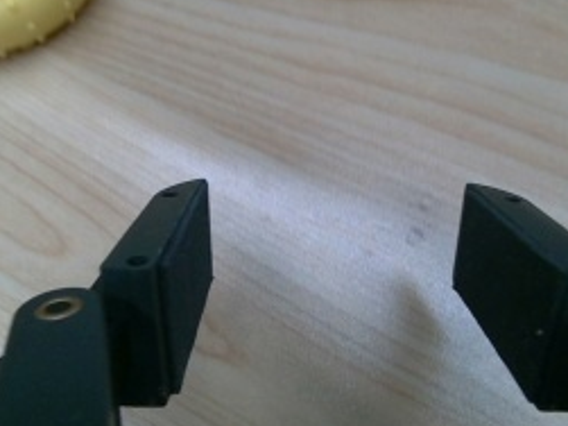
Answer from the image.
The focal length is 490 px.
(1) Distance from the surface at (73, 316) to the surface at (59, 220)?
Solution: about 6.8 cm
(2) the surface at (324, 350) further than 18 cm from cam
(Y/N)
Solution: N
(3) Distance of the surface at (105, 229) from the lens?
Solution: about 12.2 cm
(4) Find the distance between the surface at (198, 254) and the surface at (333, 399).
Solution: about 4.6 cm
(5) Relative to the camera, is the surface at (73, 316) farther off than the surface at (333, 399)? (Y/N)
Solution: N
